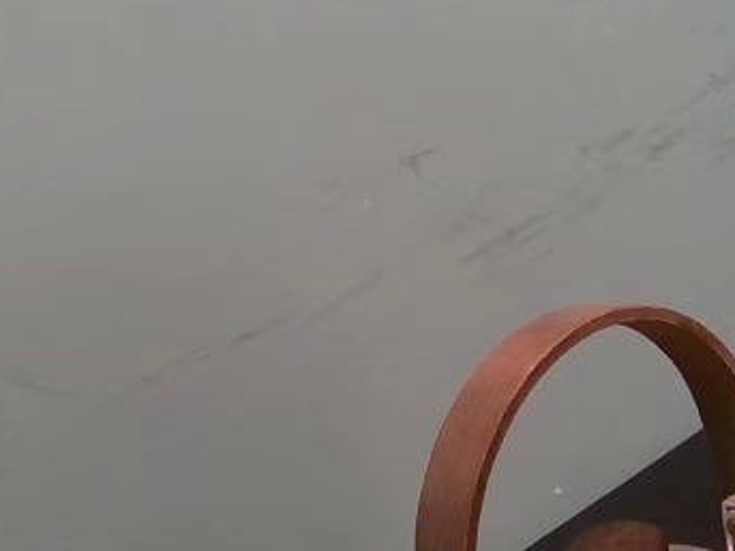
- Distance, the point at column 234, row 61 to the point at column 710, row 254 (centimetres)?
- Roughly 28.3 cm.
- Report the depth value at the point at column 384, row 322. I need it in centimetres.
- Roughly 42.5 cm.
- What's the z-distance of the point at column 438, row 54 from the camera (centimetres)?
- Roughly 42.7 cm.
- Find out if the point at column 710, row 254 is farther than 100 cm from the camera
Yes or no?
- No.
